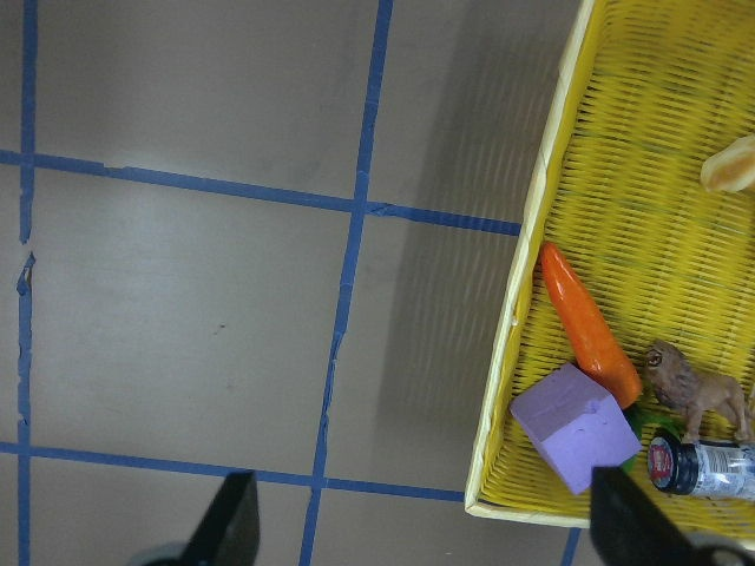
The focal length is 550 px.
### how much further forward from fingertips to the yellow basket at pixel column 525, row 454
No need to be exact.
About 11 in along the axis.

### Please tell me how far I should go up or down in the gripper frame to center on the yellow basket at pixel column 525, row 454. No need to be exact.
It's 4 in down in the gripper's frame.

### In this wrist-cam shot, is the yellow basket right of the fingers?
Yes.

